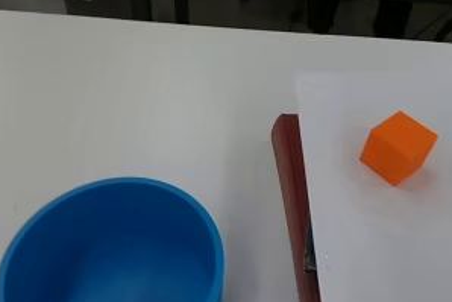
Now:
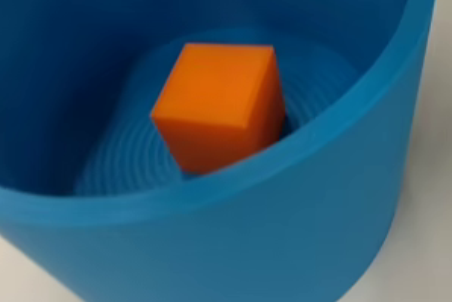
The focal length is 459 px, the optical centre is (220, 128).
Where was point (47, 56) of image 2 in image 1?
[43, 267]
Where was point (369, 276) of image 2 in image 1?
out of view
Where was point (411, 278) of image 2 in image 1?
out of view
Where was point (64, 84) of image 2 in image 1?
[48, 278]
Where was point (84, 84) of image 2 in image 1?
[57, 275]
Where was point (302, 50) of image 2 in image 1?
[183, 255]
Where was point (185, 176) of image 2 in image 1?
out of view
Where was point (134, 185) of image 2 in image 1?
out of view
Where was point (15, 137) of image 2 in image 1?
out of view
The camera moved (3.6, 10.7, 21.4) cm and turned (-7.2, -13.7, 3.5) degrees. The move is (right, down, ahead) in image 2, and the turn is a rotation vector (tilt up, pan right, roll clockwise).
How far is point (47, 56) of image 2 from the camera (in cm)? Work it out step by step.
Same point in image 1: (43, 267)
Lens distortion: small
Corrected for the turn = (43, 267) rotated by (7.2, 13.7, -3.5) degrees = (170, 206)
Shift in y = 206 - 56 = 150 px
Pixels from centre = 206 - 128 = 78 px
Depth = (focal length · move down - pixels from centre · move ahead) / shift = (459 · 10.7 - 78 · 21.4) / 150 = (4911.3 - 1669.2) / 150 = 3242.1 / 150 = 21.6 cm
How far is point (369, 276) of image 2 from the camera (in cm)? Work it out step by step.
Same point in image 1: out of view, so can't triangulate
Depth ≈ 18.3 cm
